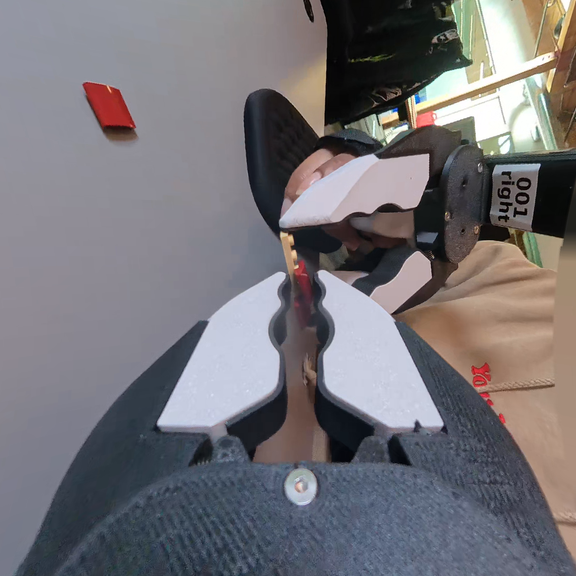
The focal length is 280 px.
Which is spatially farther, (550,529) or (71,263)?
(71,263)

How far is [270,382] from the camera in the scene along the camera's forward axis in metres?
0.073

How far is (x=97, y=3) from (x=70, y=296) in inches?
5.31

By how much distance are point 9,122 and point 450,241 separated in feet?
0.694

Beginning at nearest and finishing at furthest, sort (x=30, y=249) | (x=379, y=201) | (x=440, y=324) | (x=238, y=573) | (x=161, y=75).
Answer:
(x=238, y=573) < (x=30, y=249) < (x=379, y=201) < (x=161, y=75) < (x=440, y=324)

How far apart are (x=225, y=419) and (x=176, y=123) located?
168mm

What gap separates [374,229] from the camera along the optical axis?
0.620ft

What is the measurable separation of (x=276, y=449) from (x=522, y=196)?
0.235 metres

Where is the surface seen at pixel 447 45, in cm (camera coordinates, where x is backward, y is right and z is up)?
(-85.5, 49.4, 74.5)

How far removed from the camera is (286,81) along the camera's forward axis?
0.992 feet

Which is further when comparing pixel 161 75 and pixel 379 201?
pixel 161 75

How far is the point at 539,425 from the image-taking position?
0.221 meters

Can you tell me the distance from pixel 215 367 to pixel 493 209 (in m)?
0.203

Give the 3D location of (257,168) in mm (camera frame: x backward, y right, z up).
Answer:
(-217, -22, 90)

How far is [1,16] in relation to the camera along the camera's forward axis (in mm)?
106

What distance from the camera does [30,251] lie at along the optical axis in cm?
10.3

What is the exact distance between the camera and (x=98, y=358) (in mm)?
117

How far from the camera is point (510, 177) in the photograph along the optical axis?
0.165 meters

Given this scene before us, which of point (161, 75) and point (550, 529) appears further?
point (161, 75)

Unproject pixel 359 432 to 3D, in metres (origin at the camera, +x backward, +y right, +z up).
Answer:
(-0.065, 0.017, -0.035)

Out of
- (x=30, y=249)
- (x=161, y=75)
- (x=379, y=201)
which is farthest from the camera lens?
(x=161, y=75)

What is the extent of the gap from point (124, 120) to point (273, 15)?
26.4 centimetres

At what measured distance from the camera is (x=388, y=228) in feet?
0.610
